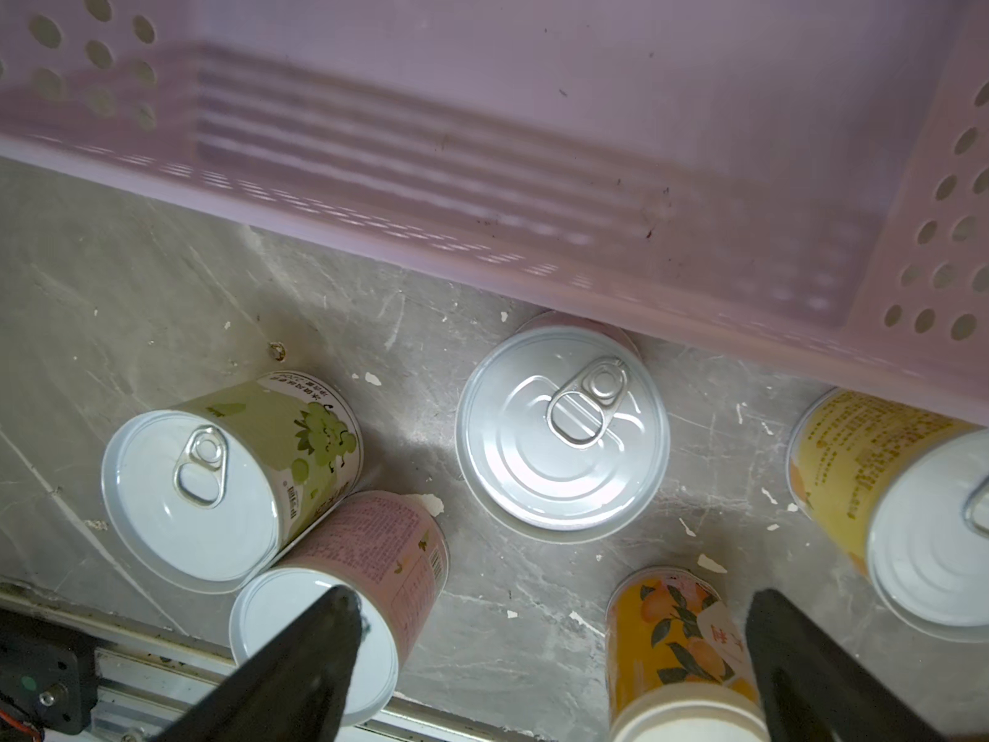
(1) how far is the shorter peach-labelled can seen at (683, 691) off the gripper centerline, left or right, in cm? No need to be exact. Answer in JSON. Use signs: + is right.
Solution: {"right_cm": 5}
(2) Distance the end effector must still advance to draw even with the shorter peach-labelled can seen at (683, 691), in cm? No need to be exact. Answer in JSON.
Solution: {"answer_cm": 3}
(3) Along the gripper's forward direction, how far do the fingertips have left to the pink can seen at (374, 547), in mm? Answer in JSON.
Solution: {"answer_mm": 75}
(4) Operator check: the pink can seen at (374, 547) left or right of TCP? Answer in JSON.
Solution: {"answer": "left"}
